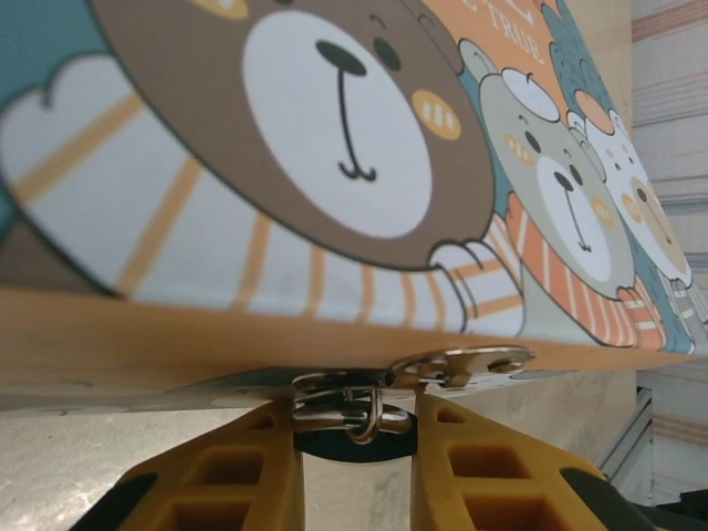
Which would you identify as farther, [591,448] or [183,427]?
[591,448]

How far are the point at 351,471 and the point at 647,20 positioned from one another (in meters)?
0.651

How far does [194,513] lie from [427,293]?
4.3 centimetres

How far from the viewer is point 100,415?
0.425 feet

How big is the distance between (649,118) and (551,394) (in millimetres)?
418

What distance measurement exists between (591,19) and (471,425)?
0.473m

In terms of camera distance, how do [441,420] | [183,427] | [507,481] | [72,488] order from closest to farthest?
[507,481], [441,420], [72,488], [183,427]

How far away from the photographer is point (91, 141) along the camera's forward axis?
29 mm

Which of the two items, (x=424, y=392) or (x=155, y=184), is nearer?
(x=155, y=184)

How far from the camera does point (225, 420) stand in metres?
0.158

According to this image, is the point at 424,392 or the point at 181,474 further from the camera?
the point at 424,392

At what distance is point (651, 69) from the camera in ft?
1.798

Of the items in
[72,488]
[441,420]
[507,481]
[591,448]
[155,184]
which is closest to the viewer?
[155,184]

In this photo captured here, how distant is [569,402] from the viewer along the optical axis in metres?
0.387

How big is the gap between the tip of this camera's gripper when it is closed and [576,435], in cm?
39.3

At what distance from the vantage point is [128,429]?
0.135 m

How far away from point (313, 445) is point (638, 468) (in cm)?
66.0

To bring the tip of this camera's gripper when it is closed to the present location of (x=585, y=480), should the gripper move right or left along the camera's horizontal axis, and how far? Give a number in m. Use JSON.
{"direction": "right", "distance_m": 0.031}

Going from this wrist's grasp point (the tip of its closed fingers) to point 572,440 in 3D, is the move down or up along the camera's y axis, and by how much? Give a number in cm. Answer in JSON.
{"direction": "down", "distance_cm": 12.7}

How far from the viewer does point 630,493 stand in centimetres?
53.2

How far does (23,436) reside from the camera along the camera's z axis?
4.60 inches

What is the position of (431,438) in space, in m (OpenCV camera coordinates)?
(0.014, 0.029, 0.073)

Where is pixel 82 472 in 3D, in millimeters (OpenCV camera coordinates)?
(-79, 61, 127)

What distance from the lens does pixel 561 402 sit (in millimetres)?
375

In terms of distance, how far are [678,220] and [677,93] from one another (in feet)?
0.518

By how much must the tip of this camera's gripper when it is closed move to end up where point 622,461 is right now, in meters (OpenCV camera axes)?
(0.318, 0.197, 0.412)

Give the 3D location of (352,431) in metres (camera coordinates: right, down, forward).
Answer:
(0.000, 0.029, 0.074)
